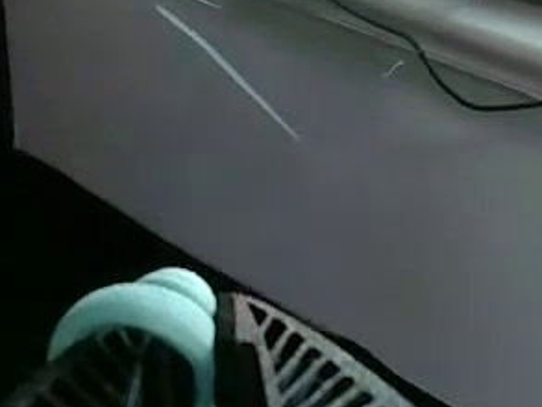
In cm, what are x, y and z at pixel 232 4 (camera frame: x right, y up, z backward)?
(-2.3, 12.0, -50.3)

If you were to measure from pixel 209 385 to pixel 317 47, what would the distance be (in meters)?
0.373

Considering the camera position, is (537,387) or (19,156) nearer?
(537,387)

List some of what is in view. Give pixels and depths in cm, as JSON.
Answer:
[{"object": "white wall", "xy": [437, 241], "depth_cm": 49.8}]

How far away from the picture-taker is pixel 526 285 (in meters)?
0.475

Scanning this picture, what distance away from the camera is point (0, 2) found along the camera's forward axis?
0.672m

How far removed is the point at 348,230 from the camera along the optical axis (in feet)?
1.762

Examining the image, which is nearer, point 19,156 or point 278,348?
point 278,348

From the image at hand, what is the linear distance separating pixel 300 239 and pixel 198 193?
0.090 metres

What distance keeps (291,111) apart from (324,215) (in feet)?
0.239

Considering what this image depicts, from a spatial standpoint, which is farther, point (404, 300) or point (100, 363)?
point (404, 300)

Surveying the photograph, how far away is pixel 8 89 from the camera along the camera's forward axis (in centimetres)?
71.7

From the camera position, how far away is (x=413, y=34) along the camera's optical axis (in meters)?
0.434

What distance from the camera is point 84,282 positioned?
2.112 ft

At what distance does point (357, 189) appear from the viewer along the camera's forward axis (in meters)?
0.516

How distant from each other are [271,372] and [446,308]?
1.380 feet

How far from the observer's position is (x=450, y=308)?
0.517m

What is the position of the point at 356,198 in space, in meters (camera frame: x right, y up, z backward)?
(0.053, 0.003, -0.520)
